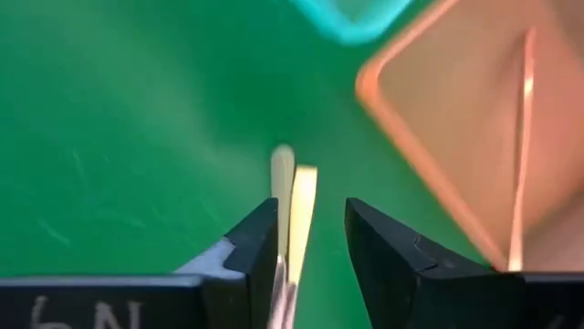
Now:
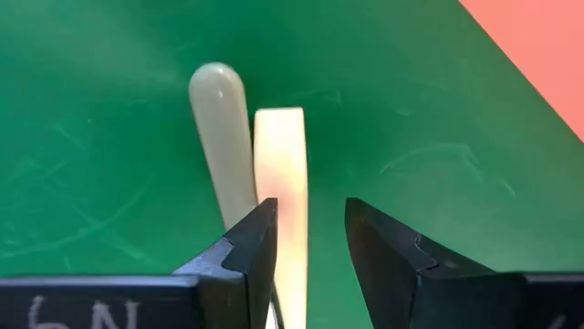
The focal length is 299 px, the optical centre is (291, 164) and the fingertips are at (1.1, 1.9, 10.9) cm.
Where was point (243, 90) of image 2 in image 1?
[293, 157]
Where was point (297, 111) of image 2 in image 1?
[314, 168]
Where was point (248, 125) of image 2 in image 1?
[293, 174]
